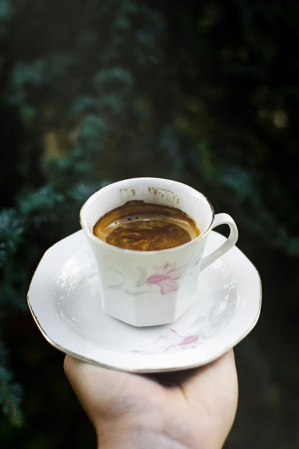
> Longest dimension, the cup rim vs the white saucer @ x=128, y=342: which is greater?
The white saucer.
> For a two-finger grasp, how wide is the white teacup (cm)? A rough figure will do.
6 cm.
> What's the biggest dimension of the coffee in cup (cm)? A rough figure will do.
6 cm.
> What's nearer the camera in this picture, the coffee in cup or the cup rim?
The cup rim.
